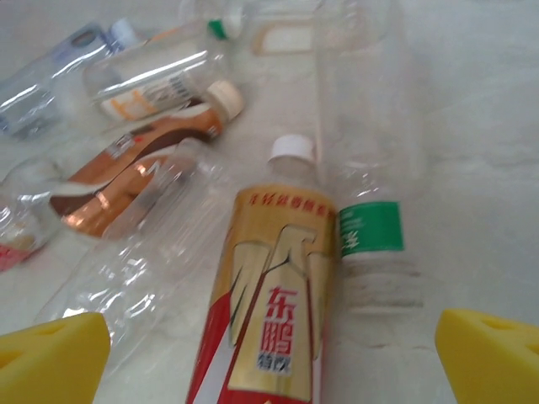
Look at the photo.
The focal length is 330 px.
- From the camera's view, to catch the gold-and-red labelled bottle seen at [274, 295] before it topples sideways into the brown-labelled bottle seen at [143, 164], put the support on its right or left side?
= left
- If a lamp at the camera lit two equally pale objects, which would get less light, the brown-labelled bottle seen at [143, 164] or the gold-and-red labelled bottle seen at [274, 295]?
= the brown-labelled bottle
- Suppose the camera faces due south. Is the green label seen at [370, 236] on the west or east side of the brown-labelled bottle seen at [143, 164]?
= west
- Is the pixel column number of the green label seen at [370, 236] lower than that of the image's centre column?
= no
